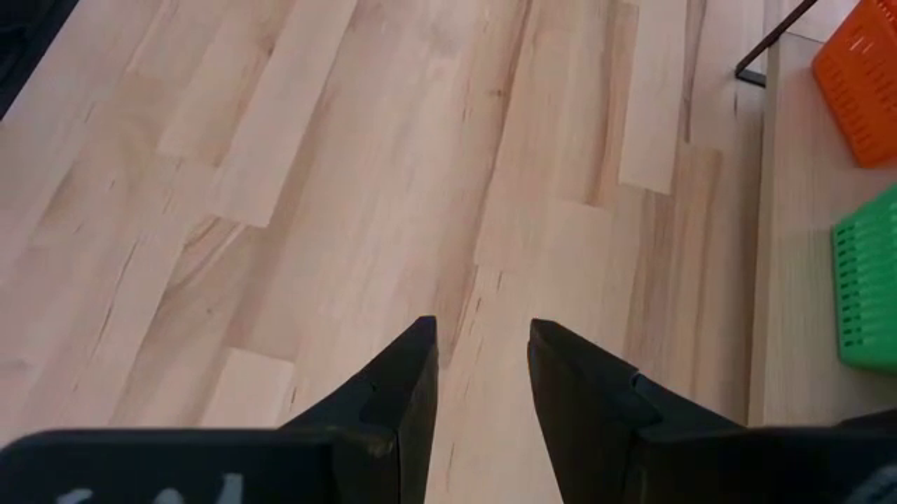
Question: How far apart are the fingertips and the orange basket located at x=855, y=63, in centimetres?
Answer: I estimate 35 cm.

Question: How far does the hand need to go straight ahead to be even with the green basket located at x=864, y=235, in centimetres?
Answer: Estimated 16 cm.

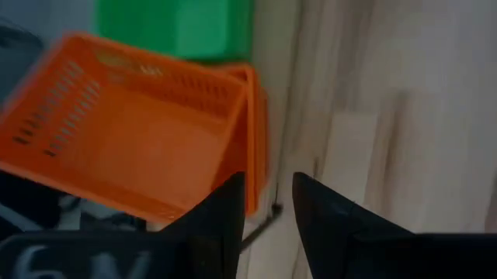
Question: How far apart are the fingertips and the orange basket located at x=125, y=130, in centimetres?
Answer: I estimate 18 cm.

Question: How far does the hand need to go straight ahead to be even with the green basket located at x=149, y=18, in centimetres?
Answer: Estimated 21 cm.

